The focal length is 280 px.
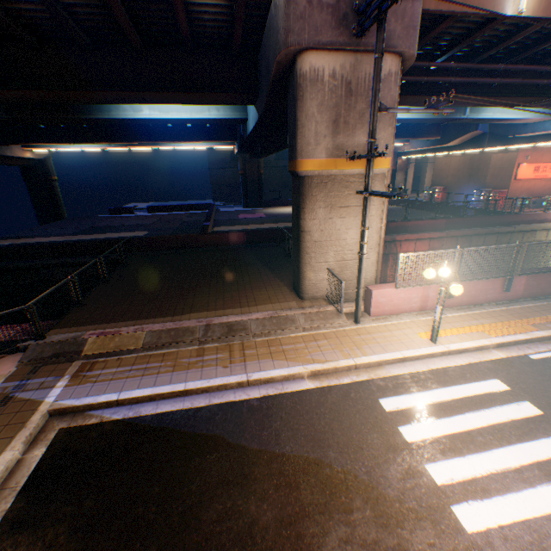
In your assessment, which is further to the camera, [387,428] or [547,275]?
[547,275]

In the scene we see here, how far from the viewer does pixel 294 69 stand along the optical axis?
26.7ft

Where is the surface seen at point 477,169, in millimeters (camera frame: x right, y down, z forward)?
(24412, -12857, 33312)

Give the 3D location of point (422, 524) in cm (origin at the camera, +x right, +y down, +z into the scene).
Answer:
(217, 369, 407)

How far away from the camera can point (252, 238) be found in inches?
734

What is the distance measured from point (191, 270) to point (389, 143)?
1035cm

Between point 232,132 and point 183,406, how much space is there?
26.3m

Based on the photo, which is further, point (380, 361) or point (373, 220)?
point (373, 220)

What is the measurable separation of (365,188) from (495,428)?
20.2 ft

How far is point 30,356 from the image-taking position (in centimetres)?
773

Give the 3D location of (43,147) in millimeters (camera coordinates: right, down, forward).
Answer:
(-24147, -13306, 28672)

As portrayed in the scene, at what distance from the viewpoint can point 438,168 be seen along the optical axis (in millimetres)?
39250

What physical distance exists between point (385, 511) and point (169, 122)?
784 inches

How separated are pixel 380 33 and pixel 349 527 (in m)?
9.69

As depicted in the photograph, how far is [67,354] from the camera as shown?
7.82m

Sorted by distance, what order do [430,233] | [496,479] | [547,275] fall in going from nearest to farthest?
[496,479] → [547,275] → [430,233]

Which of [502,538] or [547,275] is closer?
[502,538]

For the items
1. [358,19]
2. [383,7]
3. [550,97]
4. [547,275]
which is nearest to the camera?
[383,7]

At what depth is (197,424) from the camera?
229 inches

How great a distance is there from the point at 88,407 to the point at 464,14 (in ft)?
50.9

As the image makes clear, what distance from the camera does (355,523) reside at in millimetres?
4117

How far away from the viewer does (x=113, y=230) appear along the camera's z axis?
2581 centimetres

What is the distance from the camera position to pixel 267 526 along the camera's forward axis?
162 inches
